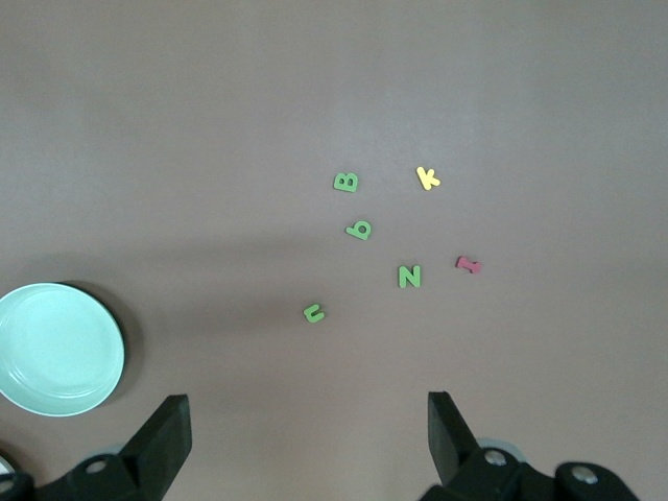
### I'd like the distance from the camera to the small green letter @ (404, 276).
about 57.9 cm

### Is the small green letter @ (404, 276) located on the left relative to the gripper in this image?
no

